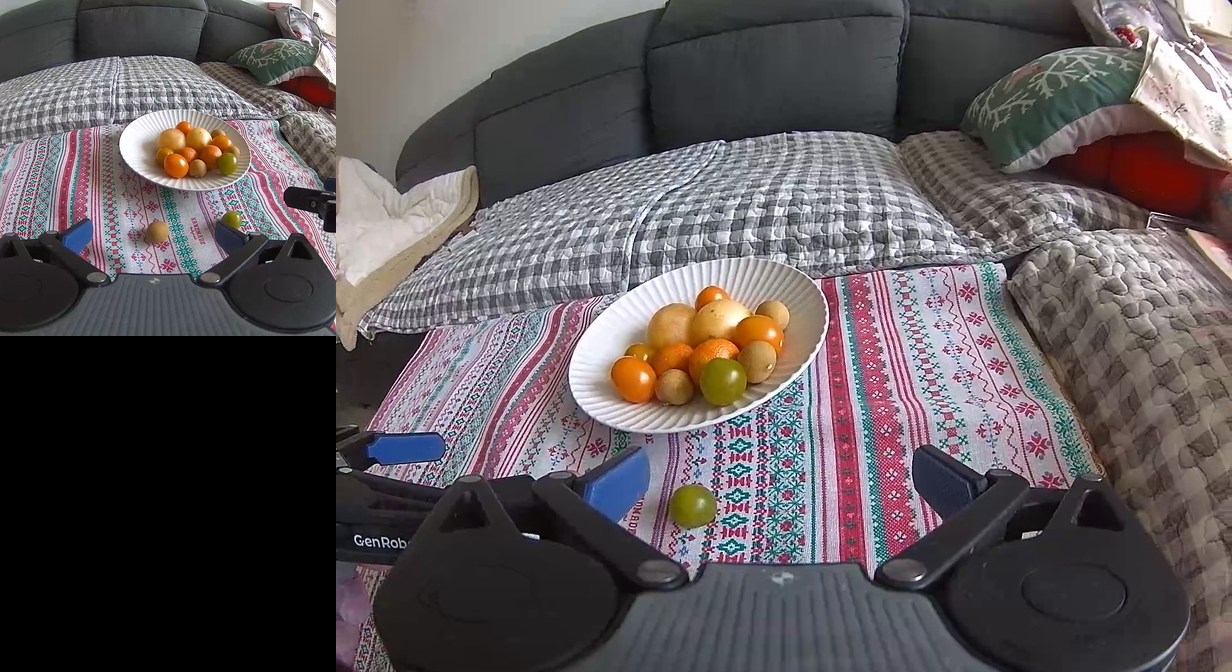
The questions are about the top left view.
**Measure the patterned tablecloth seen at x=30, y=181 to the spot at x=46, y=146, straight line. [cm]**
8.9cm.

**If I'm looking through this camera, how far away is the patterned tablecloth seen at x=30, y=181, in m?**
0.266m.

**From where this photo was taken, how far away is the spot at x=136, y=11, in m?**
0.638m.

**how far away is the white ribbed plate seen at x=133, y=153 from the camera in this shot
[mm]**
292mm.

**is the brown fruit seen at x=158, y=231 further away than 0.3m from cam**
No.

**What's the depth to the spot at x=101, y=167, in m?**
0.299m.

